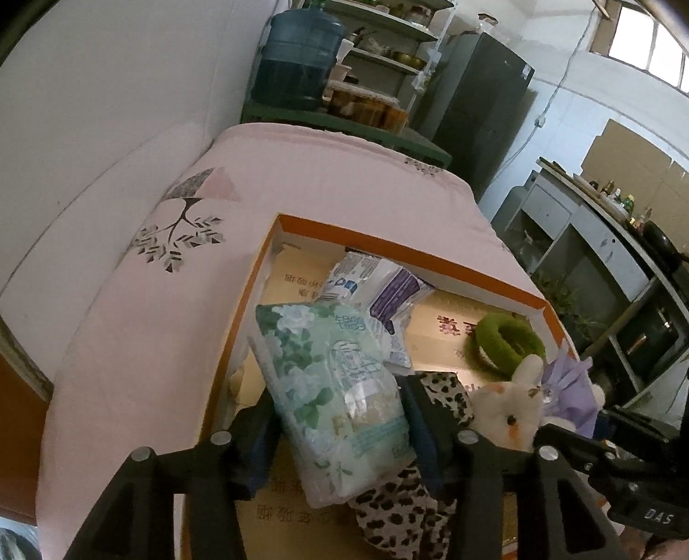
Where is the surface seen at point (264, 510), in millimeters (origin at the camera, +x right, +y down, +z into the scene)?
(-36, 99, 90)

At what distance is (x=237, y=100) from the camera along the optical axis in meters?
0.636

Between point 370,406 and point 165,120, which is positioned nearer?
point 370,406

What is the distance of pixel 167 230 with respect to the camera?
0.209 metres

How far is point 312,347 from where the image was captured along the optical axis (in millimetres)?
95

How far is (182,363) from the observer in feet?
0.437

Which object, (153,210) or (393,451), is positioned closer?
(393,451)

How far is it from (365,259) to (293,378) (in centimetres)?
12.4

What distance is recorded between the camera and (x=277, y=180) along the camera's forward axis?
337mm

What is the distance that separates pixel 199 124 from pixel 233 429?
456mm

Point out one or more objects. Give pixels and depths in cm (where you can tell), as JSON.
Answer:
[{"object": "pink bedcover", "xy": [331, 190], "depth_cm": 35.6}, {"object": "green floral tissue pack", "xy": [331, 393], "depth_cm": 8.5}, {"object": "orange-rimmed box", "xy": [396, 250], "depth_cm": 22.8}, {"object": "blue water jug", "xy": [299, 61]}, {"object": "counter", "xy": [626, 246]}]

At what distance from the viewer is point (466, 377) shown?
0.182m

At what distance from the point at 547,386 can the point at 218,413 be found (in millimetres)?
178

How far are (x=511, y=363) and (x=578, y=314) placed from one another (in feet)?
4.451

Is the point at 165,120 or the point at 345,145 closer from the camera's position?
the point at 165,120

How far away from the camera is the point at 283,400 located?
0.276 ft

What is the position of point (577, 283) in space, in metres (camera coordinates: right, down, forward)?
(1.268, -0.018, 1.162)

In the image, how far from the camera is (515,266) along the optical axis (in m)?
0.394
